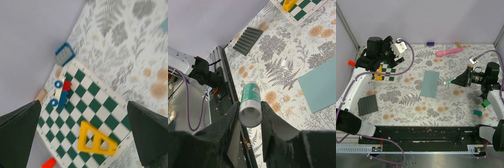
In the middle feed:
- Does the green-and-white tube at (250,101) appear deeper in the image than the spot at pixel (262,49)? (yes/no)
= No
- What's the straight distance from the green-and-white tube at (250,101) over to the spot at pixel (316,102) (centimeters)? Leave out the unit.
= 27.5
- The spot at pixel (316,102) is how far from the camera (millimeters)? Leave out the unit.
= 350
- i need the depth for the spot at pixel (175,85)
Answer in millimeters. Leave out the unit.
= 1131
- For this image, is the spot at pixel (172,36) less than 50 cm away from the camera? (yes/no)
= No
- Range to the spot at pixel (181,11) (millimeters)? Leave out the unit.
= 734
